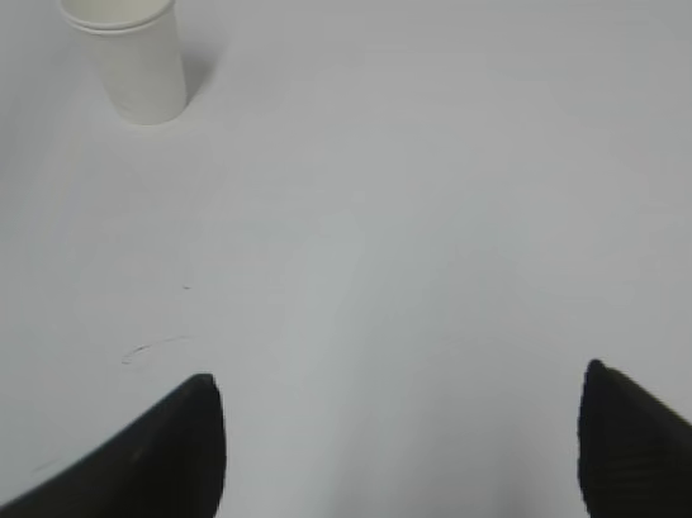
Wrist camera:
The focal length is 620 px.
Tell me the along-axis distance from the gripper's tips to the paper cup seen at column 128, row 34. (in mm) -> 340 millimetres
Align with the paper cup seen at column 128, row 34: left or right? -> left
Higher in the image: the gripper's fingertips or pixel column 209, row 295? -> pixel column 209, row 295
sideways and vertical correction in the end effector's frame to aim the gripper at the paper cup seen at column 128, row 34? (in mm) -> left 170 millimetres / up 51 millimetres
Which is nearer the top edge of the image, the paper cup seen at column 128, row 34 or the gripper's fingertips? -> the paper cup seen at column 128, row 34
